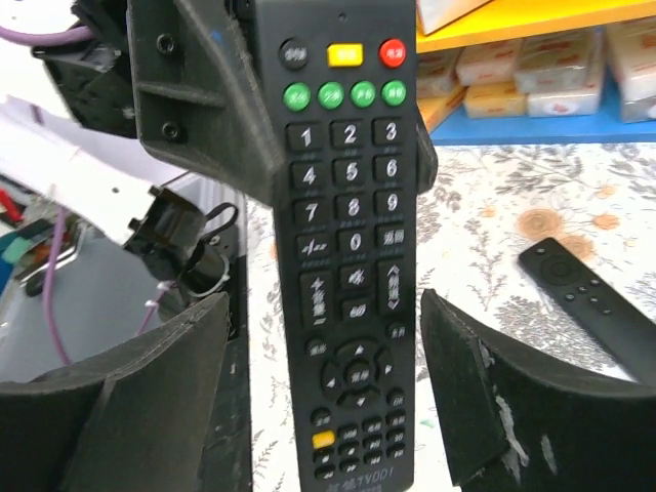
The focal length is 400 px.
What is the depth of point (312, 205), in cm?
11.8
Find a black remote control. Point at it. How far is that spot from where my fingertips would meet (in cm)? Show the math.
Where the fingertips would meet: pixel (324, 302), depth: about 14.9 cm
Black remote control: pixel (625, 332), depth: about 29.9 cm
Ahead = object depth - fingertip depth = 29.9 - 14.9 = 15.0 cm
Right of the fingertips: about 22.5 cm
Down from the fingertips: about 4.3 cm
Straight-line distance = sqrt(ahead^2 + right^2 + down^2) = sqrt(15.0^2 + 22.5^2 + 4.3^2) = 27.4 cm
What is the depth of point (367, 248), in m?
0.126
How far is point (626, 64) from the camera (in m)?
0.380
